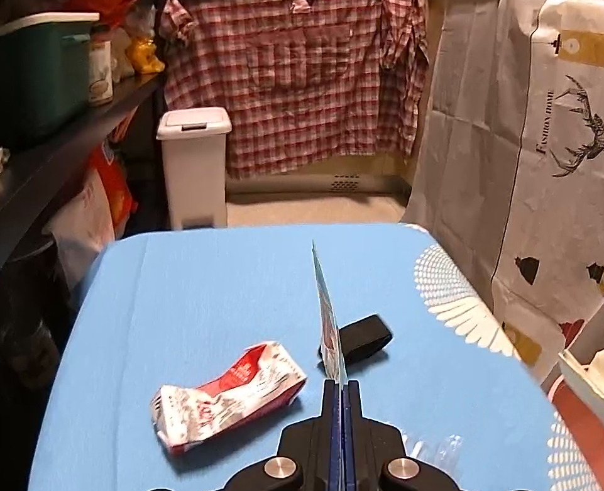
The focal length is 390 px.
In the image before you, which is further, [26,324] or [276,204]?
[276,204]

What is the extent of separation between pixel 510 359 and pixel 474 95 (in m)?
0.752

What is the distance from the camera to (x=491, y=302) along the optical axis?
0.815 meters

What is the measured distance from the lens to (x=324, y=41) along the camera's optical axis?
1068mm

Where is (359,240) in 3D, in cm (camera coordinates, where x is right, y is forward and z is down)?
(8.0, 53.5, -0.7)

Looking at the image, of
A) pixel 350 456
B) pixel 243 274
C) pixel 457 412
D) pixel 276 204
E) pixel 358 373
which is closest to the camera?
pixel 350 456

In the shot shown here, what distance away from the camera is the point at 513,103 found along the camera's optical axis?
2.217 feet

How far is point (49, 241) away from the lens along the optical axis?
0.473 meters

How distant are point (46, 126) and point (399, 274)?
0.501 metres

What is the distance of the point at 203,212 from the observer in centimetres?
108.4

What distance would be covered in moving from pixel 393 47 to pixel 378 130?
30.4 cm

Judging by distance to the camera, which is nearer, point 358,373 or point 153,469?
point 153,469

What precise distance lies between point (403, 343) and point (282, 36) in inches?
39.43

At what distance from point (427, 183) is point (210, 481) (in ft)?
3.497

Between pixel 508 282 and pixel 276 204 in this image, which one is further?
pixel 276 204

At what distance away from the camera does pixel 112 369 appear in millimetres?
314

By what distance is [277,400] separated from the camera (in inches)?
10.78

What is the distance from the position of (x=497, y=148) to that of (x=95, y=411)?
2.813ft

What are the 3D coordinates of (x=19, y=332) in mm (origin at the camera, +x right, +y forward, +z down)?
(-378, 402, 98)

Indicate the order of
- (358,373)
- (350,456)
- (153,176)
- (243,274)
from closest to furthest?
(350,456) < (358,373) < (243,274) < (153,176)

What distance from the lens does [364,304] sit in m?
0.419

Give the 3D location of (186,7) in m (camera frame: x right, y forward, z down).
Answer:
(-0.345, 0.935, -0.693)

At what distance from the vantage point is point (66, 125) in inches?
18.61
